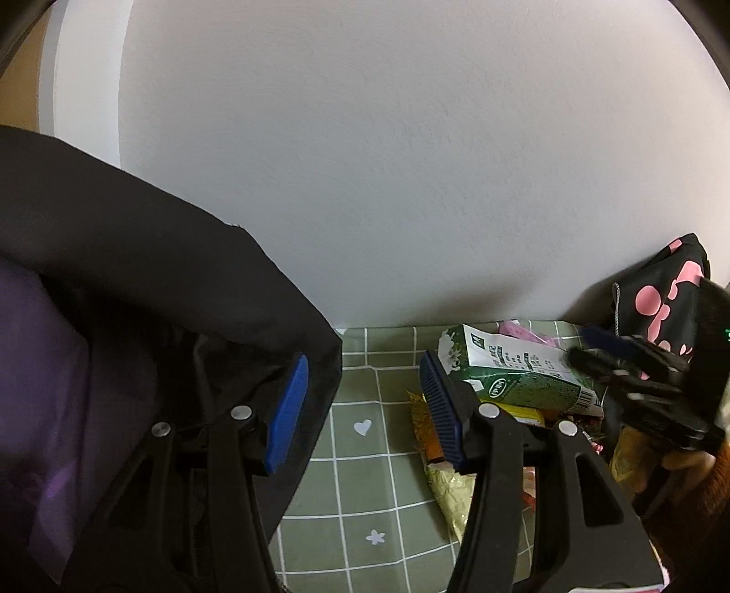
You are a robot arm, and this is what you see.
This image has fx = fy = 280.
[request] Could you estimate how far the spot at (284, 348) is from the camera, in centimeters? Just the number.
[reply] 18.8
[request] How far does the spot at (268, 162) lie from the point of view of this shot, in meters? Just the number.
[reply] 0.143
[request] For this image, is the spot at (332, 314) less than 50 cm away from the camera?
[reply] yes
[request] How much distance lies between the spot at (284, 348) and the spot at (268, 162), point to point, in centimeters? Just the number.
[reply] 12.2
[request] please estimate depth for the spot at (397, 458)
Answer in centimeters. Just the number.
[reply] 21.1
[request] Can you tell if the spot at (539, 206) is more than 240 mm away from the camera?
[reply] no
